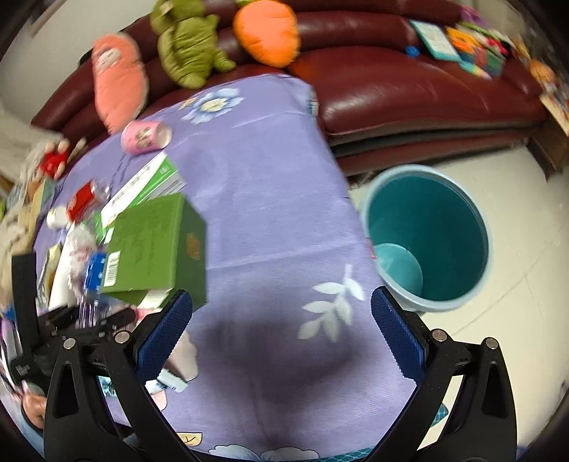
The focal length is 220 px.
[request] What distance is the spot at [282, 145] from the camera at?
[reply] about 29 cm
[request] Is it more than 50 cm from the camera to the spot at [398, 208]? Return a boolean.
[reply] false
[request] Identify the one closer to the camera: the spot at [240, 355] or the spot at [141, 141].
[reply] the spot at [240, 355]
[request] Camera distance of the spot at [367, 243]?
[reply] about 21 cm
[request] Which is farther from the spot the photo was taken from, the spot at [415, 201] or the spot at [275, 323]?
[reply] the spot at [415, 201]
